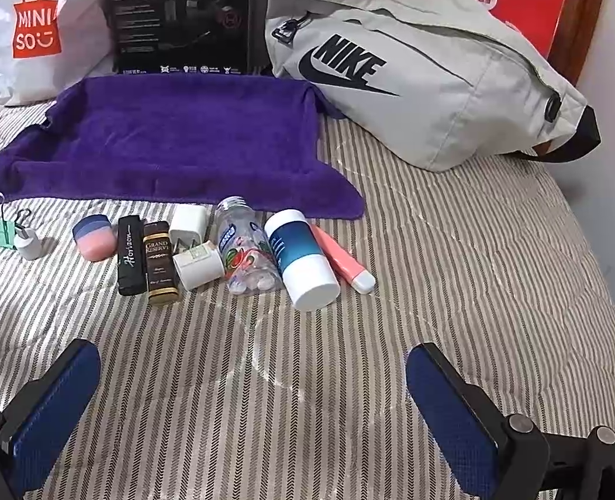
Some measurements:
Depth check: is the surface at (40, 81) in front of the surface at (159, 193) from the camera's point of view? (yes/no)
no
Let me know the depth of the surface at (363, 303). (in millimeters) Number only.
277
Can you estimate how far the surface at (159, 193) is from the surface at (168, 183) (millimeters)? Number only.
15
